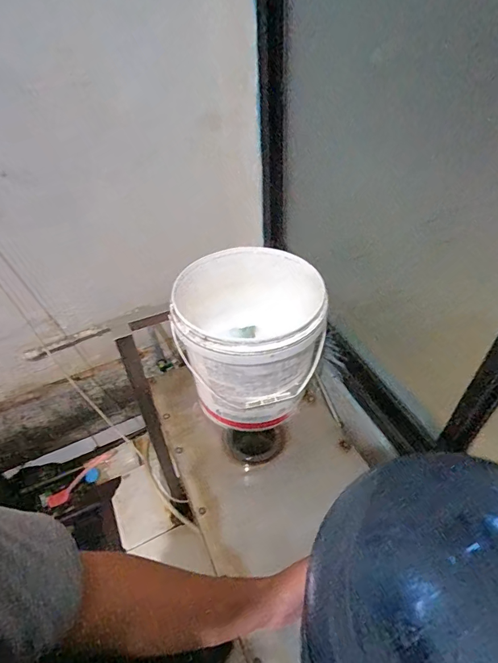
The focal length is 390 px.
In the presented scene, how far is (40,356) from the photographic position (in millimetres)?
1218

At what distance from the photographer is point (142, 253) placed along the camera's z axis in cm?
126.7

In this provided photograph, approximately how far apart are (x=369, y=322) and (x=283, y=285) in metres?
0.22

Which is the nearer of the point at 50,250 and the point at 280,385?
the point at 280,385

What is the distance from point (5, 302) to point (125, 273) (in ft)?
1.18

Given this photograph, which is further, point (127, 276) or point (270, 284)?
point (127, 276)

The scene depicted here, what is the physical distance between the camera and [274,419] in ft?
2.83

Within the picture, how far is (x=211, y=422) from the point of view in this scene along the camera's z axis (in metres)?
0.91

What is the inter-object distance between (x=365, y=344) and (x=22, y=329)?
3.195ft

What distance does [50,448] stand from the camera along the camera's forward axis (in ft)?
4.83

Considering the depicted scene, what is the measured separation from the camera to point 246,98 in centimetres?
106.9

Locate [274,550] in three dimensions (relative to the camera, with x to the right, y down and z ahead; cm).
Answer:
(4.9, 41.9, 74.1)

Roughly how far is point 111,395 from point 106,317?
0.35 m

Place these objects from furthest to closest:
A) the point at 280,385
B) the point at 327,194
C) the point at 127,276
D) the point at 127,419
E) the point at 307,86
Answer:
the point at 127,419, the point at 127,276, the point at 327,194, the point at 307,86, the point at 280,385

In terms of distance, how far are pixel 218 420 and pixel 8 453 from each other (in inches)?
38.16

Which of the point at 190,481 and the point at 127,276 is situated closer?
the point at 190,481

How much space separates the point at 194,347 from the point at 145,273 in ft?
2.34

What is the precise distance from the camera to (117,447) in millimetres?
1606

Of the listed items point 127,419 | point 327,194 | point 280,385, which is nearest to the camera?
point 280,385

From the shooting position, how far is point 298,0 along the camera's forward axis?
2.469 ft

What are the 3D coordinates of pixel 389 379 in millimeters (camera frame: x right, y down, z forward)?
(343, 118, 951)

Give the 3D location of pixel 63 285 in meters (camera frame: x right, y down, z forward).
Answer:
(-0.541, -0.133, 1.132)

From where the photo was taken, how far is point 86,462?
1.60 metres
